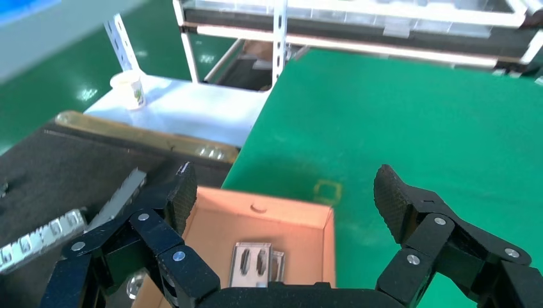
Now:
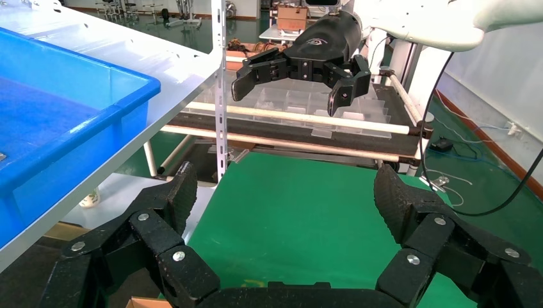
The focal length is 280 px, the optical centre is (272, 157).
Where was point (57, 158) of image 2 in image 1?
out of view
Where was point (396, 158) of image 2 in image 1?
[493, 63]
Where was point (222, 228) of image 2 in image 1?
[286, 125]
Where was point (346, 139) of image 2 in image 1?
[429, 38]
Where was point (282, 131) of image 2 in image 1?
[346, 29]
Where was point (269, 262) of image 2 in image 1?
[346, 163]
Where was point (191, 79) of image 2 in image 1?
out of view
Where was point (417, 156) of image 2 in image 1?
[526, 59]
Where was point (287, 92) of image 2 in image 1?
out of view
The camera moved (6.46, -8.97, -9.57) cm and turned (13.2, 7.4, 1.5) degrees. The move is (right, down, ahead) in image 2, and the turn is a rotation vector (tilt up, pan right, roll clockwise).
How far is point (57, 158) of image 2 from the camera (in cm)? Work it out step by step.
Match in image 1: out of view, so can't triangulate
Depth by eye ≈ 23.3 cm
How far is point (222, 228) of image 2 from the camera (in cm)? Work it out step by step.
Match in image 1: (286, 125)
Lens distortion: small
With the camera's turn undone = (286, 125) rotated by (-13.2, -7.4, -1.5) degrees = (250, 190)
Shift in y = 190 − 228 = -38 px
Pixels from centre = 190 − 157 = 33 px
Depth = (focal length × move down − pixels from centre × move ahead) ÷ shift = (280 × (-8.97) − 33 × (-9.57)) ÷ (-38) = (-2511.6 − (-315.81)) ÷ (-38) = -2195.79 ÷ (-38) = 57.8 cm
